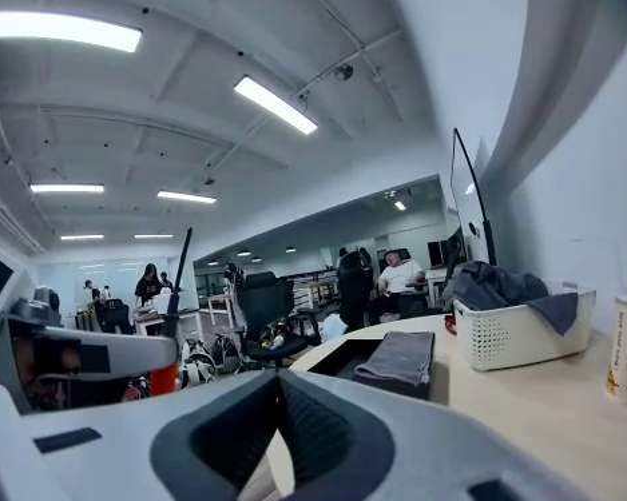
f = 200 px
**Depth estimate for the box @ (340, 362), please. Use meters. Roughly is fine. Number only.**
0.5

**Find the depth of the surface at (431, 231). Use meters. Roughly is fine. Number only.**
4.2

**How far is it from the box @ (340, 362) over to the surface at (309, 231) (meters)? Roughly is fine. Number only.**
4.6

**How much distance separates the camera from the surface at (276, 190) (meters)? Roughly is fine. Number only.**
4.5

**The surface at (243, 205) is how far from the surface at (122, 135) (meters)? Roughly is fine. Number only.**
3.2

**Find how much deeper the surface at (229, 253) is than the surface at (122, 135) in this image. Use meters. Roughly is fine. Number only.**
3.2

